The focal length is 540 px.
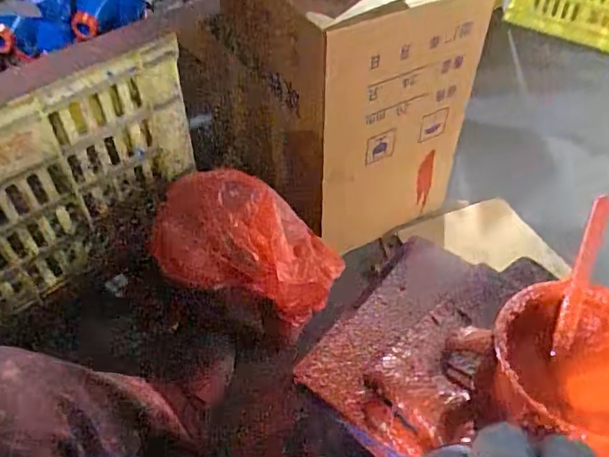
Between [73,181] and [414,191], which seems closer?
[73,181]

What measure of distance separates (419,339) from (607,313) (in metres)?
0.166

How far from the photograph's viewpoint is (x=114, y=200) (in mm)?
825

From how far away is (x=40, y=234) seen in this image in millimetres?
744

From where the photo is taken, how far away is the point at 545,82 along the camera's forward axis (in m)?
1.474

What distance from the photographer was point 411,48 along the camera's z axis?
88.2 centimetres

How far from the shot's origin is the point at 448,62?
0.945 m

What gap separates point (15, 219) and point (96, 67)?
0.216 metres

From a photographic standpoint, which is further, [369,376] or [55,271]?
[55,271]

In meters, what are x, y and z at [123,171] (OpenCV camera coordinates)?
(-0.265, -0.080, 0.809)

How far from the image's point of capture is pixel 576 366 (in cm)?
44.0

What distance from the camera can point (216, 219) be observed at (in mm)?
689

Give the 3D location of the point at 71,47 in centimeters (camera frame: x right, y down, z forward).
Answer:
(-26.6, -20.3, 64.5)

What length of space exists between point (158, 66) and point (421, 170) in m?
0.553

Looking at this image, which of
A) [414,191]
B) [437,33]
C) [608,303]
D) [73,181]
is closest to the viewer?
[608,303]

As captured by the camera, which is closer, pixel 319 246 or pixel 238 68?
pixel 319 246

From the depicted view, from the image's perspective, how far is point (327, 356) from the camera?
0.549 meters

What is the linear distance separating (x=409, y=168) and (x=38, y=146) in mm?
651

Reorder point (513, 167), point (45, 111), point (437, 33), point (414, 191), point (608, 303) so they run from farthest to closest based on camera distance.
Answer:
point (513, 167) > point (414, 191) > point (437, 33) > point (45, 111) > point (608, 303)

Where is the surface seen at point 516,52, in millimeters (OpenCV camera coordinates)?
(695, -569, 1828)

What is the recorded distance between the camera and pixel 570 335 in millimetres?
450

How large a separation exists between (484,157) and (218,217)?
0.974 meters

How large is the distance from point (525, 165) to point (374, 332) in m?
1.022
